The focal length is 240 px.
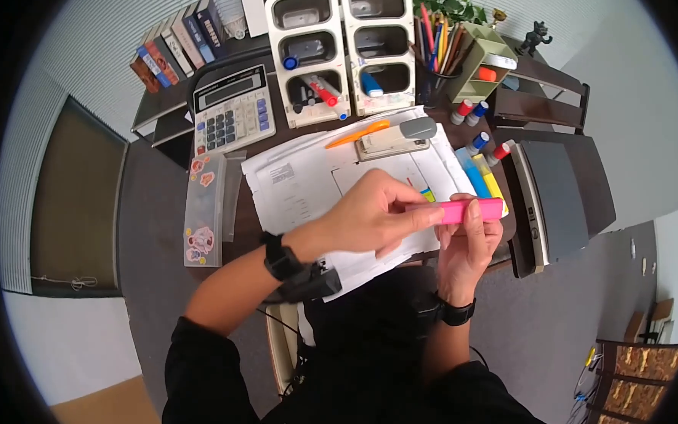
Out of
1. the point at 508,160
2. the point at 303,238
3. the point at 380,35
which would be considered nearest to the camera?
the point at 303,238

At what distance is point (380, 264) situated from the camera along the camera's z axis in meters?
0.322

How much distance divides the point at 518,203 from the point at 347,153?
48.3cm

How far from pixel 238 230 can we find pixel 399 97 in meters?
0.337

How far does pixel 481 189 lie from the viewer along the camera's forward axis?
13.64 inches

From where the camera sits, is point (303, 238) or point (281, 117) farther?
point (281, 117)

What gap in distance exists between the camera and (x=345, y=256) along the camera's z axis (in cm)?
31.8

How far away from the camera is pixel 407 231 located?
211 millimetres

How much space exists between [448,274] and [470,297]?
4.9 centimetres

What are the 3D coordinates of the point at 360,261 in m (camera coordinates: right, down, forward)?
(0.029, 0.068, 0.318)

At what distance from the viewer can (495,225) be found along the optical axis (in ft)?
0.754

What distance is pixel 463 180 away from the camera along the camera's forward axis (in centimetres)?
35.5

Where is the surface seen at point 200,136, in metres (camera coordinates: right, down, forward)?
(-0.258, -0.139, 0.365)

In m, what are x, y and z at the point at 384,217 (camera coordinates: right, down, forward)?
(0.042, 0.005, 0.212)

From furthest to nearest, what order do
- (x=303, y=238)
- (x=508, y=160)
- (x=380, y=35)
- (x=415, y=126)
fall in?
1. (x=508, y=160)
2. (x=380, y=35)
3. (x=415, y=126)
4. (x=303, y=238)

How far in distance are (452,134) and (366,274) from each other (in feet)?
0.956

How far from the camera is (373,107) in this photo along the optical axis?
364 mm

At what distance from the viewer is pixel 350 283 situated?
324 millimetres

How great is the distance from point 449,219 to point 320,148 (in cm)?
22.3

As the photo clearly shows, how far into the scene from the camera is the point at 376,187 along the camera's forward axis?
21.7cm

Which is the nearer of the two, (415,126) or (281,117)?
(415,126)

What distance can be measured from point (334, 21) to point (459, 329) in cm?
49.0

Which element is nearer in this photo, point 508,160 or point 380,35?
point 380,35
